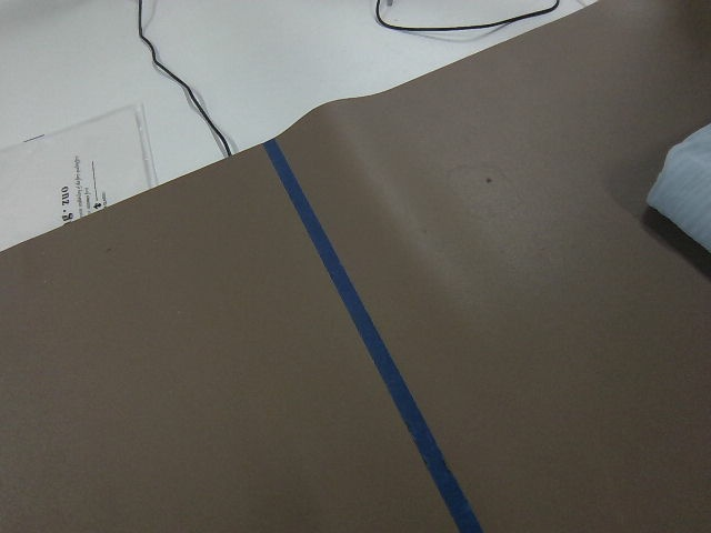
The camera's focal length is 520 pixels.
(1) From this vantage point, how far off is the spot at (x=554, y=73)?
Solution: That's 15.6 inches.
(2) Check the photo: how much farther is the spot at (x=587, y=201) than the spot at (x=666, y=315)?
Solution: Roughly 1.8 inches farther from the camera.
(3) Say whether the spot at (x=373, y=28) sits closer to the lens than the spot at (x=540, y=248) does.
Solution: no
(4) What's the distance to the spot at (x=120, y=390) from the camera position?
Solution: It's roughly 12.1 inches from the lens.
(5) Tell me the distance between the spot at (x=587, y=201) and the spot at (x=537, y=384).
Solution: The distance is about 5.1 inches.
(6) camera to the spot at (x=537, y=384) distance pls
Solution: Somewhere near 10.9 inches.
